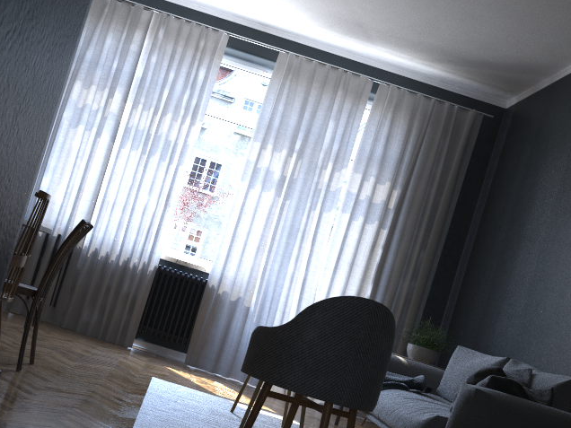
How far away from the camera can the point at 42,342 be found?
514 centimetres

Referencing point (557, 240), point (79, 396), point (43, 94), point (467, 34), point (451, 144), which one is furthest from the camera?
point (451, 144)

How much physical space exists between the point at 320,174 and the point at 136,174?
155 centimetres

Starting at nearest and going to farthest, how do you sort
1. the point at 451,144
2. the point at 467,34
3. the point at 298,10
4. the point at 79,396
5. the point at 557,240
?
the point at 79,396 < the point at 557,240 < the point at 467,34 < the point at 298,10 < the point at 451,144

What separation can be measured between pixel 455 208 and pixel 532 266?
1602 mm

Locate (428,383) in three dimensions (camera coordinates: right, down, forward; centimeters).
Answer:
(99, 118, 555)

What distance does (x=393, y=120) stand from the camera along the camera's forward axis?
691cm

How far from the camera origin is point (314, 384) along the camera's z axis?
323 cm

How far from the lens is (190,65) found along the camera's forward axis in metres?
6.74

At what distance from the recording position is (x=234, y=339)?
6564 mm

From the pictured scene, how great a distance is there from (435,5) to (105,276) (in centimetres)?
327

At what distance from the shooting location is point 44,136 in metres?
1.24

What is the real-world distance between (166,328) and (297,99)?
7.39ft

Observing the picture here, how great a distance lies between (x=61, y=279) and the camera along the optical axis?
6512 mm

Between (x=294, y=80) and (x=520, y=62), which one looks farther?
(x=294, y=80)

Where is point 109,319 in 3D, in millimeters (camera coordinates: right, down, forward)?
(-1464, 881, 6514)

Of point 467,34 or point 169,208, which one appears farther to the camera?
point 169,208

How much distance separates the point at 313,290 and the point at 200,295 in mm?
971

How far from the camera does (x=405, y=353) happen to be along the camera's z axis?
6762 mm

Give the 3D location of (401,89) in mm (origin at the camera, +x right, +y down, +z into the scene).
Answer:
(978, -1051, 6971)

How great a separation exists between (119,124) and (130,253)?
3.55 ft

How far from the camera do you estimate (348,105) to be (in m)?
6.94

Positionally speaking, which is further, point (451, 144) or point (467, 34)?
point (451, 144)
